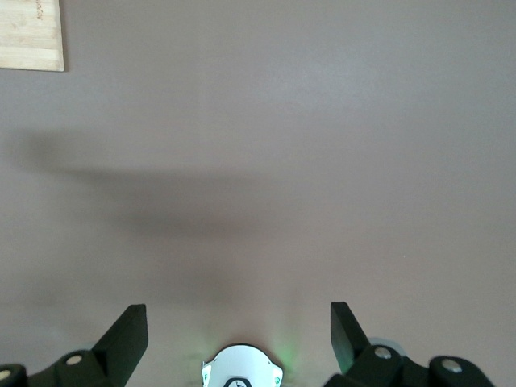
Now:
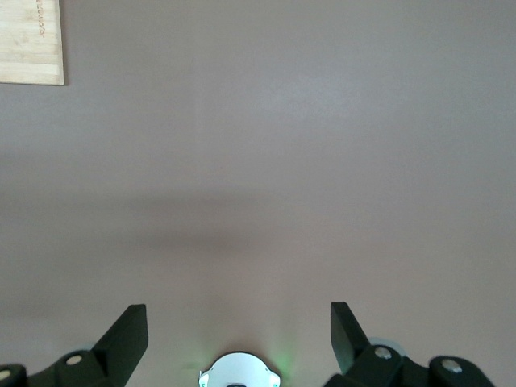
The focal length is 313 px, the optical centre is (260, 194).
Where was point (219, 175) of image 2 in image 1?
[224, 167]
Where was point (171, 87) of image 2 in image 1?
[174, 74]
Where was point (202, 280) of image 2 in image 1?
[206, 273]
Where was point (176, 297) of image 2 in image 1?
[179, 288]
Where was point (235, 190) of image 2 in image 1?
[239, 183]
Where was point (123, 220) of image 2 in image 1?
[126, 211]
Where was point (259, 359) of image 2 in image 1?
[261, 351]
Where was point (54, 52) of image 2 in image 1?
[53, 36]
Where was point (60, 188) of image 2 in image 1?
[63, 177]
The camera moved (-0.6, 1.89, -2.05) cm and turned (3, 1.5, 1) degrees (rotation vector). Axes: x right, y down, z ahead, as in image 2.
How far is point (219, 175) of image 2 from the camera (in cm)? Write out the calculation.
In image 1: (224, 167)
Lens distortion: small
Without the rotation = (224, 167) rotated by (-3, -1.5, -1) degrees = (215, 184)
Parallax in y = 184 - 175 = 9 px, too small to triangulate
Depth: about 64.3 cm
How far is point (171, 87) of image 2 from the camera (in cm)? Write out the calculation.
In image 1: (174, 74)
Lens distortion: small
Without the rotation = (174, 74) rotated by (-3, -1.5, -1) degrees = (165, 93)
Parallax in x = 165 - 171 = -6 px, too small to triangulate
Depth: about 61.2 cm
